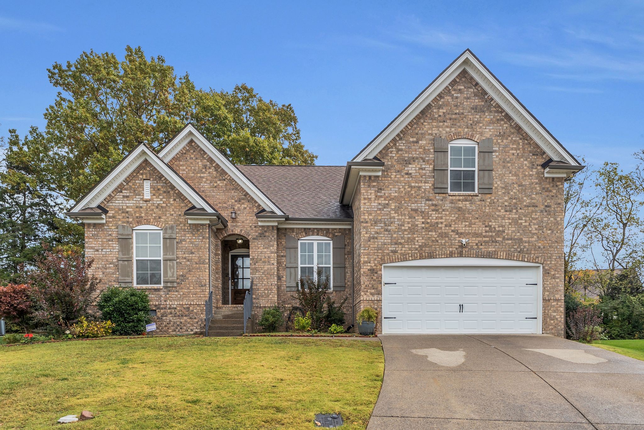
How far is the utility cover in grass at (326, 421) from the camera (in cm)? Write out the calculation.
Endpoints: (314, 420), (343, 420)
Actual size ~ 38.7 cm
Size in the image = 343 - 314 = 29 px
Focal length ~ 450 px
Depth = focal length * actual size / size in the image = 450 * 38.7 / 29 = 600.5 cm
